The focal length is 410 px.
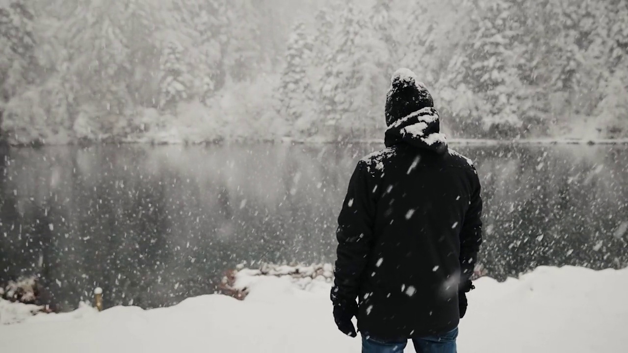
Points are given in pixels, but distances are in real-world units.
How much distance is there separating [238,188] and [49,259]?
7762 mm

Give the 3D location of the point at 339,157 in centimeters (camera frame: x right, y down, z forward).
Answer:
(149, -109, 2394)

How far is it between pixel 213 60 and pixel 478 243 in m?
41.9

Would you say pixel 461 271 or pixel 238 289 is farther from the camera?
pixel 238 289

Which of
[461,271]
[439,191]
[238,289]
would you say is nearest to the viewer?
[439,191]

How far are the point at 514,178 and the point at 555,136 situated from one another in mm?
17437

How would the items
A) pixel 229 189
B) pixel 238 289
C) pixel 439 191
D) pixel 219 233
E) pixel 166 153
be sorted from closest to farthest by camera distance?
pixel 439 191 < pixel 238 289 < pixel 219 233 < pixel 229 189 < pixel 166 153

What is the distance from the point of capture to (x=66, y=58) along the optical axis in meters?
36.8

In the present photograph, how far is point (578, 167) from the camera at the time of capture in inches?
701

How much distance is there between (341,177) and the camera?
1686 centimetres

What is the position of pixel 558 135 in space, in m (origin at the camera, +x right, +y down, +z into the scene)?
(17.70, -2.96, 30.00)

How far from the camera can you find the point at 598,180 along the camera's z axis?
49.7 feet

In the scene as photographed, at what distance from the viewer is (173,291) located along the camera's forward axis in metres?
7.35

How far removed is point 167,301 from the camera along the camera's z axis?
276 inches

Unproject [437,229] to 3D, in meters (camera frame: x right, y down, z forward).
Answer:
(0.47, 0.20, 1.57)

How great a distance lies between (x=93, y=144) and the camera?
3419 cm

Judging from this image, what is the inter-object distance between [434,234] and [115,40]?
42.3 m

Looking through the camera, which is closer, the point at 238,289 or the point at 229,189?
the point at 238,289

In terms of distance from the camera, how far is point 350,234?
1558 millimetres

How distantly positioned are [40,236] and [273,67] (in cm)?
3449

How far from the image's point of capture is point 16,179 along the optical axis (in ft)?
58.4

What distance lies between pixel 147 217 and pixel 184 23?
33.7 m

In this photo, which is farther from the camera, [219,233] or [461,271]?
[219,233]
